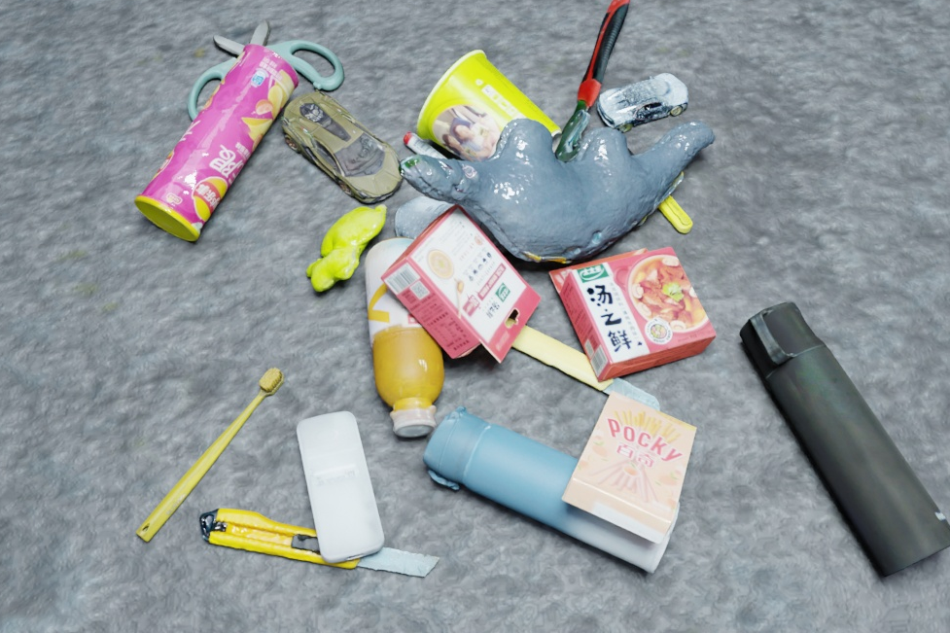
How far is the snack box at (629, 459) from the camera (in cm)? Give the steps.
Opposite edges: (661, 411), (610, 523)
Physical size ~ 10.4 cm
Size in the image = sqrt((661 - 610)**2 + (523 - 411)**2) = 123 px
Focal length ~ 890 px
Distance from the camera = focal length * physical size / size in the image = 890 * 10.4 / 123 = 75.3 cm
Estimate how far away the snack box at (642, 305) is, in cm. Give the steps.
Opposite edges: (572, 326), (695, 291)
Physical size ~ 12.3 cm
Size in the image = sqrt((695 - 572)**2 + (326 - 291)**2) = 128 px
Distance from the camera = focal length * physical size / size in the image = 890 * 12.3 / 128 = 85.5 cm
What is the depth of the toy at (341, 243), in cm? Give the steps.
Opposite edges: (371, 207), (316, 291)
Physical size ~ 10.1 cm
Size in the image = sqrt((371 - 316)**2 + (291 - 207)**2) = 100 px
Distance from the camera = focal length * physical size / size in the image = 890 * 10.1 / 100 = 89.9 cm
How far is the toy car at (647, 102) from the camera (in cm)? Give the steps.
Opposite edges: (599, 116), (687, 89)
Physical size ~ 10.3 cm
Size in the image = sqrt((687 - 599)**2 + (116 - 89)**2) = 92 px
Distance from the camera = focal length * physical size / size in the image = 890 * 10.3 / 92 = 99.6 cm
